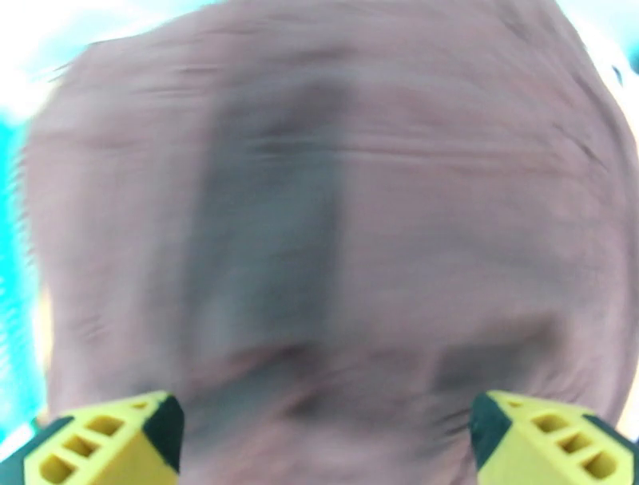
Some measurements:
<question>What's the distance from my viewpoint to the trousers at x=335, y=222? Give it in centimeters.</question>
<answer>13.2 centimeters.</answer>
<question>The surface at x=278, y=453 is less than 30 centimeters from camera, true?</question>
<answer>Yes.</answer>
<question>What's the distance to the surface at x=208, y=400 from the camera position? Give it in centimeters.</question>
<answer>15.4 centimeters.</answer>
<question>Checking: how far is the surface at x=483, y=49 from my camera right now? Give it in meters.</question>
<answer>0.112 meters.</answer>
